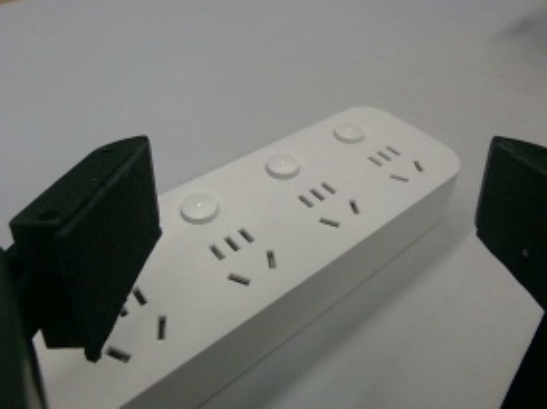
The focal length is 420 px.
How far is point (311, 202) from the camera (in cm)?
16.9
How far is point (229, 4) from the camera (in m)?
0.441
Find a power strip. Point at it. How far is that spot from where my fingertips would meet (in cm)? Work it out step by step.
Where the fingertips would meet: at (325, 186), depth ≈ 11.2 cm
Power strip: at (286, 225), depth ≈ 15.9 cm
Forward = object depth - fingertip depth = 15.9 - 11.2 = 4.7 cm
Right of the fingertips ≈ -1.0 cm
Down from the fingertips ≈ 1.6 cm
Distance = sqrt(forward^2 + right^2 + down^2) = sqrt(4.7^2 + (-1.0)^2 + 1.6^2) = 5.1 cm
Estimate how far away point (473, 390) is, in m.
0.144
